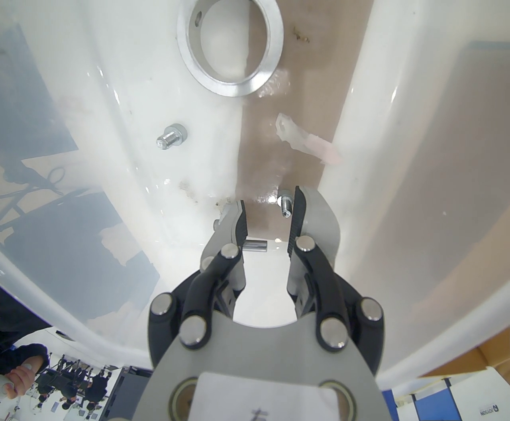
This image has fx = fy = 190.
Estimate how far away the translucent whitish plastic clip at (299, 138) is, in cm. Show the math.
Actual size: about 5.1 cm
Edge pixels: (275, 123), (339, 162)
Size in the image = sqrt((339 - 275)^2 + (162 - 123)^2) = 75 px
Distance = focal length * actual size / size in the image = 190 * 5.1 / 75 = 12.9 cm
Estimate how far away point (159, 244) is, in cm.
19.5
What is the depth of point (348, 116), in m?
0.114
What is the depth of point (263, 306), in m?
0.259
